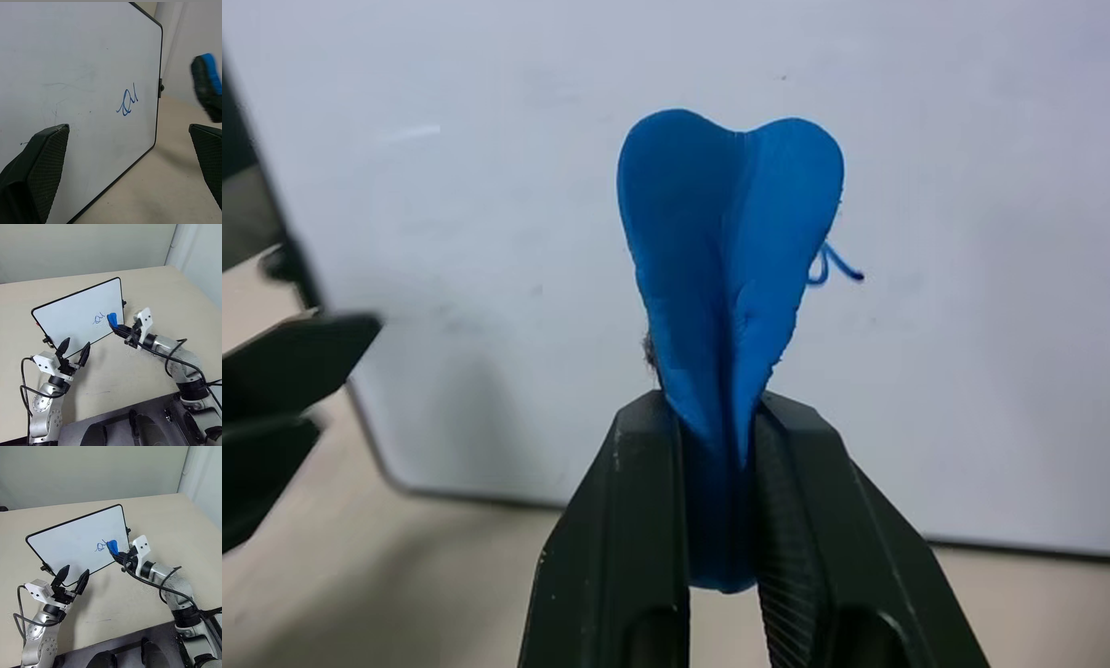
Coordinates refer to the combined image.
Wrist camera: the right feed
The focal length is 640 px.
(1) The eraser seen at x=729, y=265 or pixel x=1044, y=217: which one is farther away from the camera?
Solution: pixel x=1044, y=217
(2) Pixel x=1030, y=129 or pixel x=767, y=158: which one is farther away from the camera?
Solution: pixel x=1030, y=129
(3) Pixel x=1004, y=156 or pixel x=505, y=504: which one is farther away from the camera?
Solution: pixel x=505, y=504
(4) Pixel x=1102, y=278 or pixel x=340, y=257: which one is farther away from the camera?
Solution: pixel x=340, y=257
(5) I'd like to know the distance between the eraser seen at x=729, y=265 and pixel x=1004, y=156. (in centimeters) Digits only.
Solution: 10.3
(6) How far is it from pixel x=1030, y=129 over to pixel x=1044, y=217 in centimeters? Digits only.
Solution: 2.2
